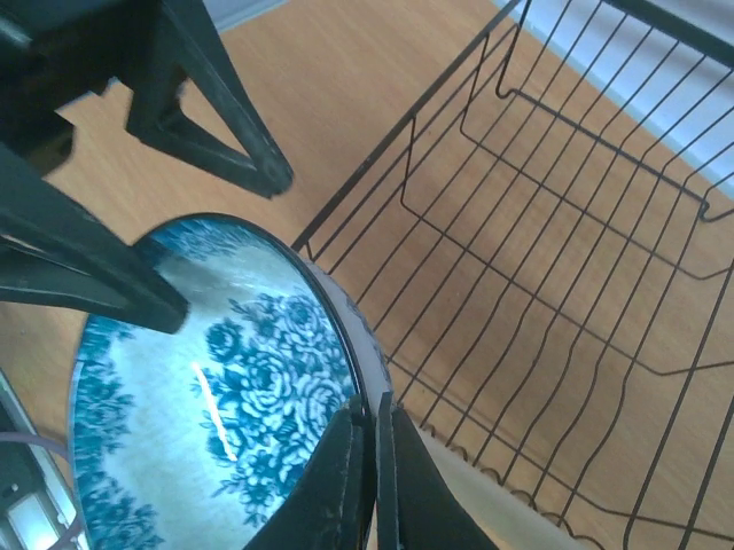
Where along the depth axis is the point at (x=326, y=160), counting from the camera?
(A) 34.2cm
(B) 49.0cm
(B) 49.0cm

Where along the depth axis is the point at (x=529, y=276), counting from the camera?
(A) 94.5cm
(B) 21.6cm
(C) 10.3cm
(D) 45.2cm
(D) 45.2cm

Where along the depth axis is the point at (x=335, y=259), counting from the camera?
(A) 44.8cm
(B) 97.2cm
(A) 44.8cm

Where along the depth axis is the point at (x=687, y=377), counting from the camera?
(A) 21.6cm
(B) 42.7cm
(B) 42.7cm

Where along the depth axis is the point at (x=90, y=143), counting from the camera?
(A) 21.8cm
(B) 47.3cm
(B) 47.3cm

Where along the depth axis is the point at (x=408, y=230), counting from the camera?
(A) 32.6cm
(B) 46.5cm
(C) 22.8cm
(B) 46.5cm

